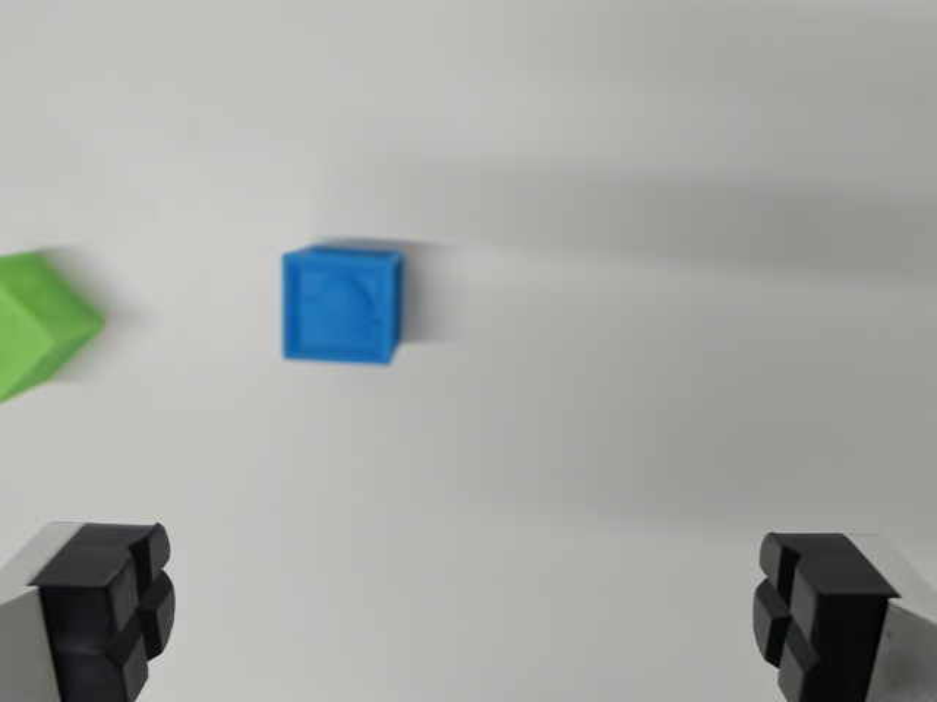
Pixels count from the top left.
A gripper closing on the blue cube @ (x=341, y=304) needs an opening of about 2.2 inches.
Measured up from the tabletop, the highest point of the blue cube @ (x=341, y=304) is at 2.0 inches.
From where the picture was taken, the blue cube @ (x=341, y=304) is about 14.5 inches away.
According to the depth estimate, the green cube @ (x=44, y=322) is 14.6 inches from the camera.
